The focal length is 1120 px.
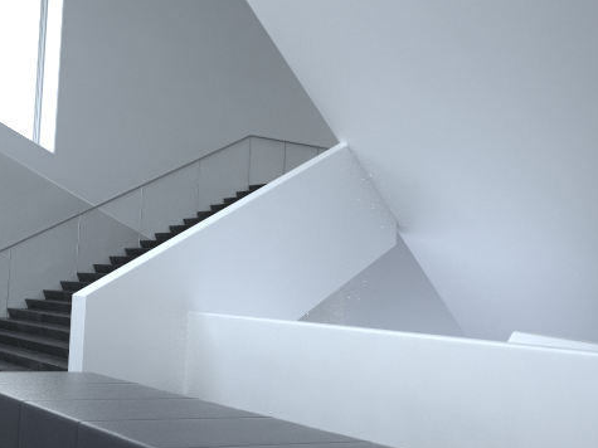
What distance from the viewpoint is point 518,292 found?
57.3 ft

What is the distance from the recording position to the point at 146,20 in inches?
872

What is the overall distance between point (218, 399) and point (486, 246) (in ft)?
17.3

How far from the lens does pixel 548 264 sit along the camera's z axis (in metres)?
15.6

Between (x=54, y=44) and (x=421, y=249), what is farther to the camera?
(x=54, y=44)

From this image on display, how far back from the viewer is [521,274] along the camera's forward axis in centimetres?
1671

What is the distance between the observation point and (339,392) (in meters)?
11.4

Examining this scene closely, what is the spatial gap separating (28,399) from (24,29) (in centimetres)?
1381

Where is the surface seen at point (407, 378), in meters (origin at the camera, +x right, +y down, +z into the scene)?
(0.98, 1.40, 10.45)

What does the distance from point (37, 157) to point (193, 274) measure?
6.94 meters

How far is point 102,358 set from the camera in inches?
513

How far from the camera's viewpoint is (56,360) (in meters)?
15.0

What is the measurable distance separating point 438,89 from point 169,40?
1024 centimetres

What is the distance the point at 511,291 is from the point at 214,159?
814 cm

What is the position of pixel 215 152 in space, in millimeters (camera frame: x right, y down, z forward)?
(-1762, -1507, 23574)

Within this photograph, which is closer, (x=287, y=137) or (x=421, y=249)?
(x=421, y=249)

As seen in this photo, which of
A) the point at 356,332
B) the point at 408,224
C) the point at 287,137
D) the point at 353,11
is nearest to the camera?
the point at 356,332

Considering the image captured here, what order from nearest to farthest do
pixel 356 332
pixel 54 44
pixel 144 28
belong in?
pixel 356 332, pixel 54 44, pixel 144 28

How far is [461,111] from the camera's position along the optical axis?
13.6 metres

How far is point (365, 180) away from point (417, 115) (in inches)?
139

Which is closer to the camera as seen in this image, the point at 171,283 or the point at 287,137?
the point at 171,283

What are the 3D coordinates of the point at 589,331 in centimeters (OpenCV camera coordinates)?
(415, 153, 1656)

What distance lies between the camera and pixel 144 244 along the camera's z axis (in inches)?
861
